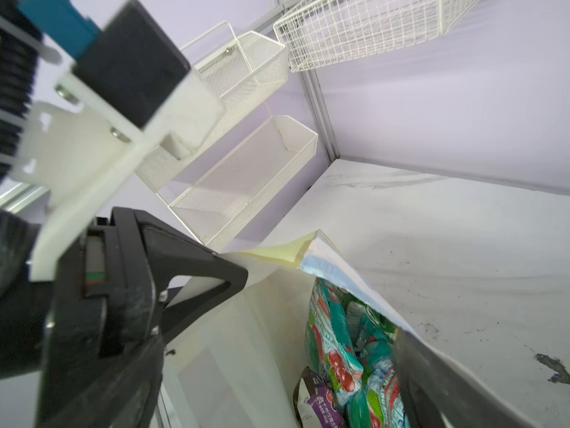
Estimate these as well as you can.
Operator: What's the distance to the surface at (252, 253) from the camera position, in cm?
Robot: 16.1 centimetres
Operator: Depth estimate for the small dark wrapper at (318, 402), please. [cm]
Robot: 24.4 centimetres
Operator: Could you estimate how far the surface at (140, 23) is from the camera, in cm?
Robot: 7.2 centimetres
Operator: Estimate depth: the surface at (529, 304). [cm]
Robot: 34.8 centimetres
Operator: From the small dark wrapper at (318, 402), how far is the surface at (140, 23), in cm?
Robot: 29.7 centimetres
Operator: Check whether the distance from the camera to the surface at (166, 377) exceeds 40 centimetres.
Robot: no
